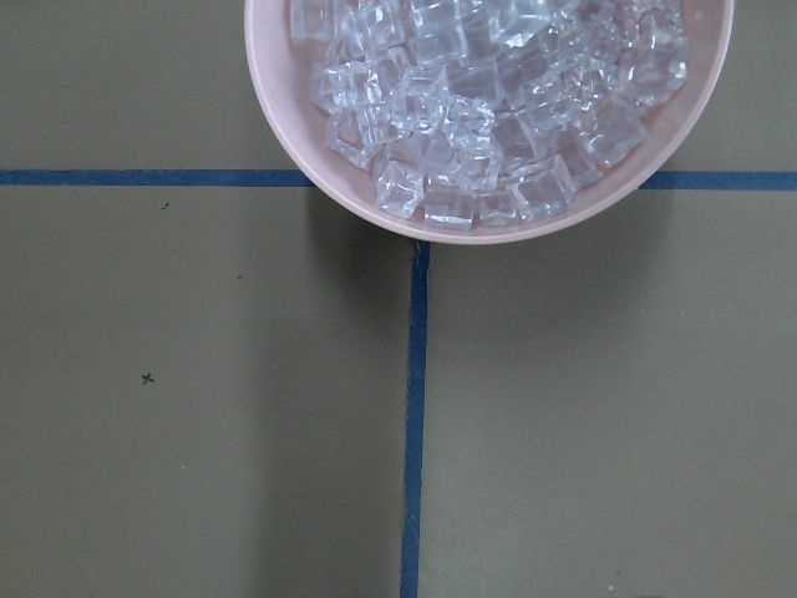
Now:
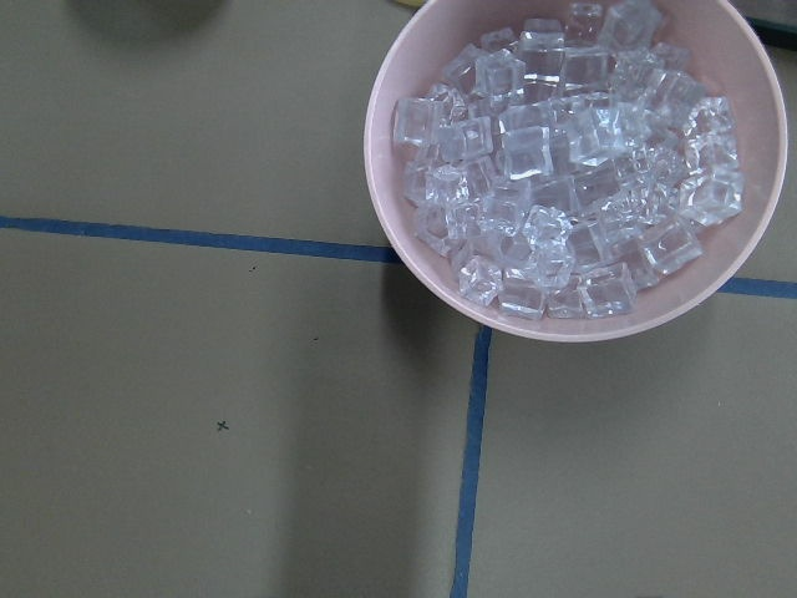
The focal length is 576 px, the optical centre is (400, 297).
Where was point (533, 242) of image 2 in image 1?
[452, 137]
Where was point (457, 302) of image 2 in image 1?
[364, 209]
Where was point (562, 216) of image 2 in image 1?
[484, 106]
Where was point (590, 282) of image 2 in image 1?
[523, 179]
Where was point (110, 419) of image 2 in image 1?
[28, 380]
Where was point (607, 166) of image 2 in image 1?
[534, 46]
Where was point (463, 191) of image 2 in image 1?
[375, 89]
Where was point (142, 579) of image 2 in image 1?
[78, 546]
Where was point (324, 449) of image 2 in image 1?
[257, 394]
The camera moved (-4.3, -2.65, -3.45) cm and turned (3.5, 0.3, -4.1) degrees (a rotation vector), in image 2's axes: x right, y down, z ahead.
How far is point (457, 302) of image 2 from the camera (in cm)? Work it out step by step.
Match in image 1: (364, 209)
Lens distortion: small
With the camera's turn undone = (364, 209) rotated by (-3.5, -0.3, 4.1) degrees = (366, 242)
Disparity in x = 366 - 457 = -91 px
Pixels from centre = 366 - 400 = -34 px
Depth = (focal length * move right - pixels from centre * move ahead) / disparity = (576 * (-4.3) - (-34) * (-3.45)) / (-91) = (-2476.8 - 117.3) / (-91) = -2594.1 / (-91) = 28.5 cm
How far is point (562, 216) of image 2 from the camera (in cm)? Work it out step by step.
Match in image 1: (484, 106)
Lens distortion: small
With the camera's turn undone = (484, 106) rotated by (-3.5, -0.3, 4.1) degrees = (491, 151)
Disparity in x = 491 - 562 = -71 px
Pixels from centre = 491 - 400 = 91 px
Depth = (focal length * move right - pixels from centre * move ahead) / disparity = (576 * (-4.3) - 91 * (-3.45)) / (-71) = (-2476.8 - (-313.95)) / (-71) = -2162.85 / (-71) = 30.5 cm
